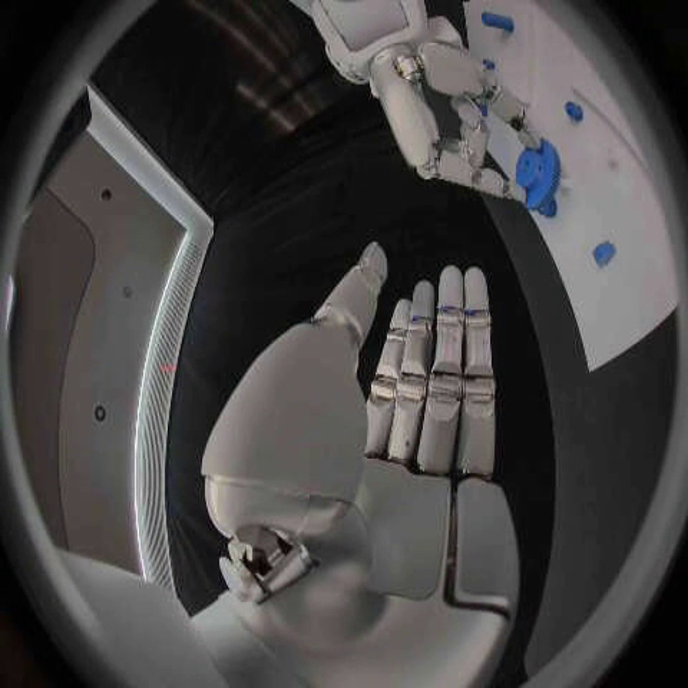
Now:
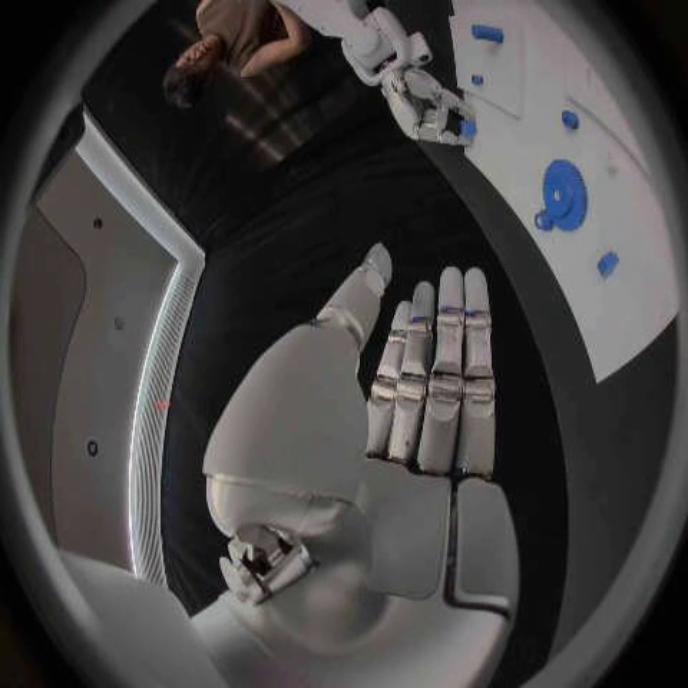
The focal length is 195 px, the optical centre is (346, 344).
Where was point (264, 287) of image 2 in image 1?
[273, 256]
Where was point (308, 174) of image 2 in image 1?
[320, 145]
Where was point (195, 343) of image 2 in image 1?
[204, 310]
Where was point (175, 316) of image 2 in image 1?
[184, 284]
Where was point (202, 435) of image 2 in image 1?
[209, 399]
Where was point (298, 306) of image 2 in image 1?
[307, 275]
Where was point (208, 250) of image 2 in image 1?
[217, 219]
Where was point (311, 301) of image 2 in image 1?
[324, 273]
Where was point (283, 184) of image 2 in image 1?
[294, 154]
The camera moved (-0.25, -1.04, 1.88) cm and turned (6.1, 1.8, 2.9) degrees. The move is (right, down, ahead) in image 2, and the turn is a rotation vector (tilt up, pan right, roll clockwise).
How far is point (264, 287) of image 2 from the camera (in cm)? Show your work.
In image 1: (273, 256)
Lens distortion: too large to triangulate
Depth by eye ~ 98.4 cm
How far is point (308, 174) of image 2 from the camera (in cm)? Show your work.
In image 1: (320, 145)
Lens distortion: too large to triangulate
Depth by eye ~ 125.4 cm
